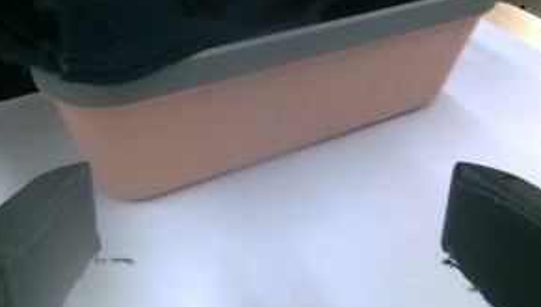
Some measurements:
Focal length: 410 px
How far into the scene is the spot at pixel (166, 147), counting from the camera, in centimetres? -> ~19.9 cm
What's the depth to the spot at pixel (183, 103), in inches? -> ~7.2 in
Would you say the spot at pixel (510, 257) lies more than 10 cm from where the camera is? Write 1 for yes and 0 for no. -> 0
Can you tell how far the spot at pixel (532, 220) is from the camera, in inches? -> ~3.0 in
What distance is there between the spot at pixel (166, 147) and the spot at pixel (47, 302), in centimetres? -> ~13.4 cm
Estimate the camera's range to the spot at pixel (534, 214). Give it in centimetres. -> ~7.6 cm
